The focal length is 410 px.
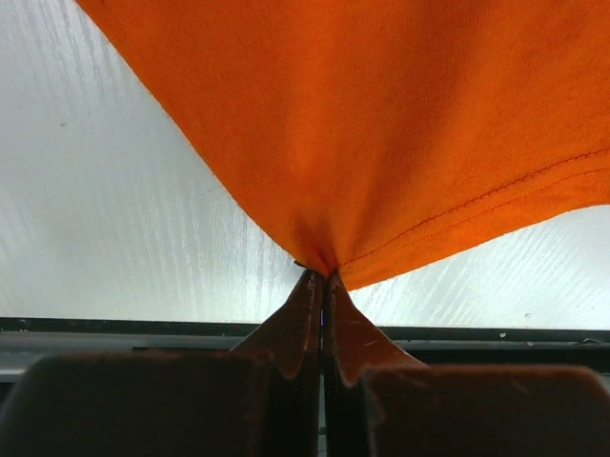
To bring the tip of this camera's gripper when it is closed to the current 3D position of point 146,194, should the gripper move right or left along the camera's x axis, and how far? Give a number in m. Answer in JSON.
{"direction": "left", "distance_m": 0.052}

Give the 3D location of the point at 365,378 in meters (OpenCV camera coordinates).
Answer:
(0.005, 0.012, 0.034)

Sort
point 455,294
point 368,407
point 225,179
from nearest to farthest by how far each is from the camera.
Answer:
point 368,407, point 225,179, point 455,294

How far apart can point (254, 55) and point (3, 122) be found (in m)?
0.065

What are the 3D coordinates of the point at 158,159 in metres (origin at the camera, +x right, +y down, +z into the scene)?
(-0.040, -0.019, 0.114)

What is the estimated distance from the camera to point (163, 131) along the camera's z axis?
0.108 m

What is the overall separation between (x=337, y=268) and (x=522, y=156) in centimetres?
6.7

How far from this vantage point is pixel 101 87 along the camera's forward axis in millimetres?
99

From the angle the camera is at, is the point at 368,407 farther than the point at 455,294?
No

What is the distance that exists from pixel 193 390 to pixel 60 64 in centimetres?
9.2

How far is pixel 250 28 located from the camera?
0.091 meters

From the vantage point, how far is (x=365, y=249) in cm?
13.7

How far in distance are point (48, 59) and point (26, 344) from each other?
0.434 ft

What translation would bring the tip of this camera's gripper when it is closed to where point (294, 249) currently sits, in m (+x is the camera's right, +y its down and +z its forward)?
(-0.009, -0.012, -0.013)

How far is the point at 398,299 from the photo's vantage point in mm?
162

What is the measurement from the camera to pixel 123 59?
94 mm

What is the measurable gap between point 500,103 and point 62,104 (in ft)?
0.363

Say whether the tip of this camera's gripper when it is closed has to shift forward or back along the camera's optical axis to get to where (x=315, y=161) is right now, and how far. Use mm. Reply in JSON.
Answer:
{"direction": "back", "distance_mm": 34}

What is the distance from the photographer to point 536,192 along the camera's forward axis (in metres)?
0.126

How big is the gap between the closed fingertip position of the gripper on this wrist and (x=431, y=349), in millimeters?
74

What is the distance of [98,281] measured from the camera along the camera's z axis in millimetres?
147

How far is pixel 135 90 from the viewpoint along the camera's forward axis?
100mm

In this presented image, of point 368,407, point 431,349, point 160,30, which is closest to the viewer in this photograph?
point 368,407

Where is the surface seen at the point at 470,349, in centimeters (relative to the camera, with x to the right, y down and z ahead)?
(7.8, 5.8, 19.1)

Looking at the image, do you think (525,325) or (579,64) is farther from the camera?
(525,325)

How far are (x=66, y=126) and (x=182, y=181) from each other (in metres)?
0.031
